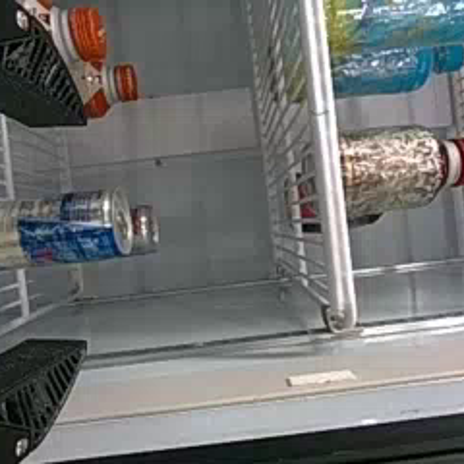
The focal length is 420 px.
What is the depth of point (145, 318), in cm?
43.5
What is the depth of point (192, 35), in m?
0.597
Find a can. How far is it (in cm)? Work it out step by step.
Pixel: (68, 229)
Opposite edges: (27, 201), (36, 266)
Span in pixels = sqrt((36 - 27)**2 + (266 - 201)**2) = 66 px
True span ~ 4.8 cm
Distance = focal length * true span / span in pixels = 420 * 4.8 / 66 = 30.5 cm
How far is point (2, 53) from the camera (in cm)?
12.7
